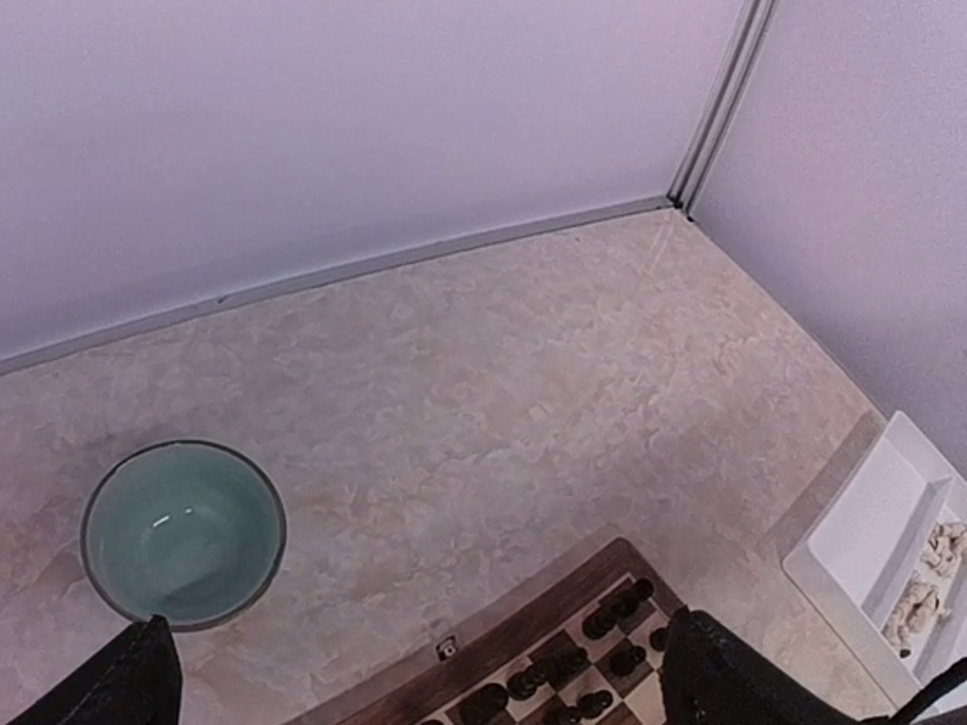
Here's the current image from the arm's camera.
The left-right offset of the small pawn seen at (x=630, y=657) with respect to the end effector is 0.130 metres right.
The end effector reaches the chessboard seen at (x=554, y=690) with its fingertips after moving 0.084 metres right, 0.231 metres down and 0.136 metres forward.
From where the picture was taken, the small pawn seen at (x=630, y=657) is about 0.320 metres away.
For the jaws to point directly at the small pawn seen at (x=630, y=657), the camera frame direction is down.
